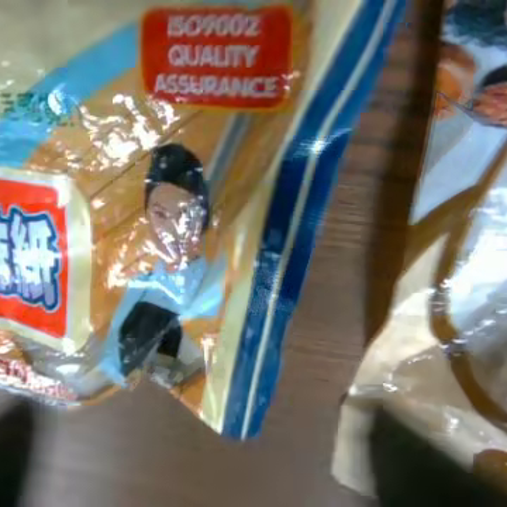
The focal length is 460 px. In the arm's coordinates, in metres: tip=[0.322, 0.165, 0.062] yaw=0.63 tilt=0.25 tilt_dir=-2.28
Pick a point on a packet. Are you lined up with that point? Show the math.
Packet: at (44, 166)
Where the gripper would land: (226, 334)
Gap right in the image ≈ -0.047 m
Gap up in the image ≈ 0.041 m
Image right, in the arm's axes = (cos(yaw), sin(yaw)) = (cos(0.63), sin(0.63)) = (0.808, 0.589)
Image up, in the arm's axes = (-sin(yaw), cos(yaw)) = (-0.589, 0.808)
Move = gap right × image right + gap up × image up = -0.047 × (0.808, 0.589) + 0.041 × (-0.589, 0.808) = (-0.062, 0.005) m
Goal = tip + move = (0.322, 0.165) + (-0.062, 0.005) = (0.260, 0.170) m
Distance to move = √((-0.062)² + 0.005²) = 0.062 m
Lined up (within 0.02 m)? 0.062 ≥ 0.02, so no
